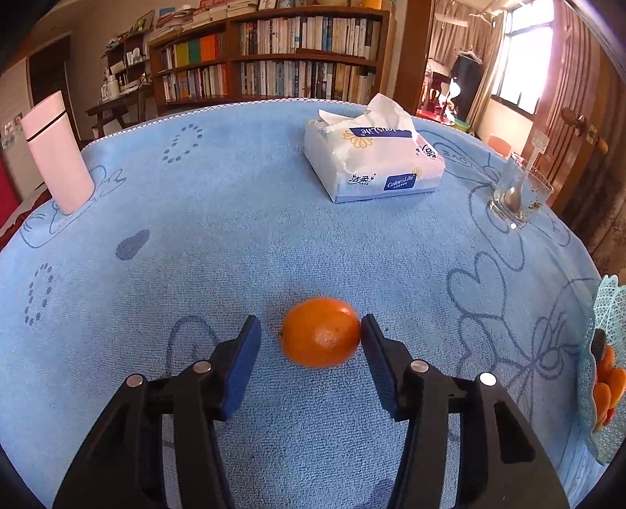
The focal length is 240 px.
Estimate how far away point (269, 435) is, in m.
0.098
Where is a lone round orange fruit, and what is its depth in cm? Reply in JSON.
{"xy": [320, 332], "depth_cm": 10.6}
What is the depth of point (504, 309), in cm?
14.5
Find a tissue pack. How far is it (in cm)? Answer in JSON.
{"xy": [376, 164], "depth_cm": 18.4}
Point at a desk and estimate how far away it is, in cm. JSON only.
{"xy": [274, 219], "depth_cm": 18.6}
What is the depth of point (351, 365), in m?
0.124
